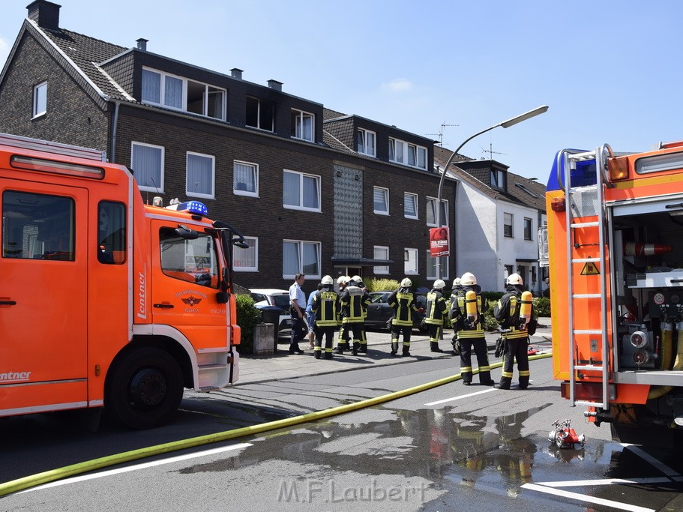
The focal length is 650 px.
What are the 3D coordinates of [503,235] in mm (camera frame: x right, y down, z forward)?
(8533, -1106, 34067)

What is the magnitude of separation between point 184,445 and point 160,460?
42 cm

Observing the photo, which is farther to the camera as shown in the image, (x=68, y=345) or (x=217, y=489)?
(x=68, y=345)

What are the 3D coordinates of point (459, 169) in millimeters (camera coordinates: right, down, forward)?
(6648, -4837, 36314)

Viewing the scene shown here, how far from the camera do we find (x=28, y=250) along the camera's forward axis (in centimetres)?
633

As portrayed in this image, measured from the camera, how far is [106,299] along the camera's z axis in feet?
22.4

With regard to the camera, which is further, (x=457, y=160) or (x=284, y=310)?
(x=457, y=160)

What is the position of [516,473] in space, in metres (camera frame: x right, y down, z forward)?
(1.50, 1.86, 5.54)

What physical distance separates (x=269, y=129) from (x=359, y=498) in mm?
20850

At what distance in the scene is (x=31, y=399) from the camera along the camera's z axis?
626cm

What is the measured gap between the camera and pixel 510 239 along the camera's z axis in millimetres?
34903

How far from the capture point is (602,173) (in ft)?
16.7

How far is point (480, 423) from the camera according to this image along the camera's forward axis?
7540mm

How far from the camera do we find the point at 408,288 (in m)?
15.3

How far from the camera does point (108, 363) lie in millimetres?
6833

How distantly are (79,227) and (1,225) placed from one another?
2.40 ft

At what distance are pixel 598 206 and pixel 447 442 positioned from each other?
292 cm

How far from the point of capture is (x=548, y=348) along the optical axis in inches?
675

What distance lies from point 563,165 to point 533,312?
5.11 metres

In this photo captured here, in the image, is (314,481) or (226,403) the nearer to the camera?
(314,481)

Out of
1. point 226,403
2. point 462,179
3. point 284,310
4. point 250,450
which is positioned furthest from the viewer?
point 462,179

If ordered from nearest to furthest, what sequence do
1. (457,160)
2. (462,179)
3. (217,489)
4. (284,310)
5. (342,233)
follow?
(217,489)
(284,310)
(342,233)
(462,179)
(457,160)

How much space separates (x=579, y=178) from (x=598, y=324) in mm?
1194
